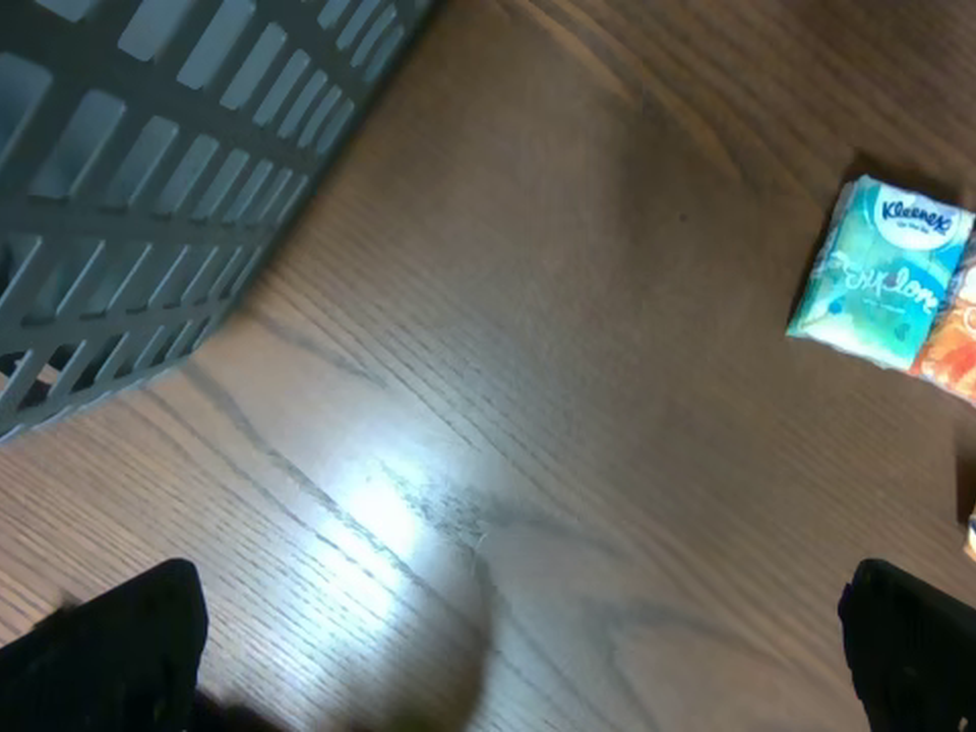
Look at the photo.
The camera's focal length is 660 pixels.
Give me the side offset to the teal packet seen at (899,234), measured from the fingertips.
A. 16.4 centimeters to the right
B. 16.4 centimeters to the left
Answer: A.
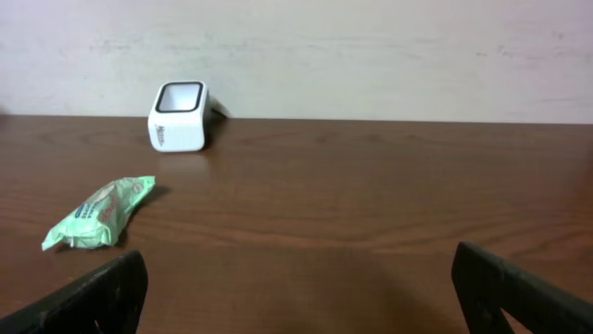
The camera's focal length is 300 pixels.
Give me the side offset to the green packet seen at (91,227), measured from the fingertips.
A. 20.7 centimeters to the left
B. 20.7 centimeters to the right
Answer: A.
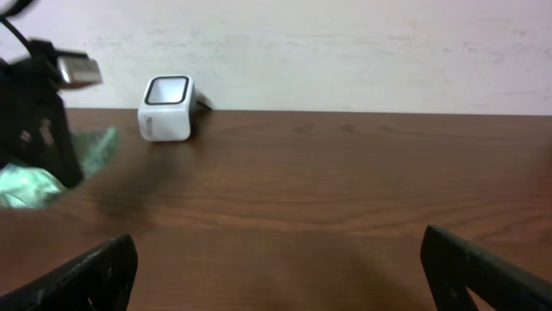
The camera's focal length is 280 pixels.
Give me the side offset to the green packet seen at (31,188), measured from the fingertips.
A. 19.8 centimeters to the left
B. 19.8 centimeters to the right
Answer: A.
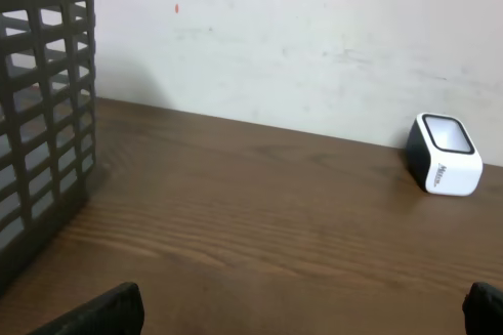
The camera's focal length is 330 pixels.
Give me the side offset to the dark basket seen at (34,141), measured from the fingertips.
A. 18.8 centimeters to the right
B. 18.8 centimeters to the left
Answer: B.
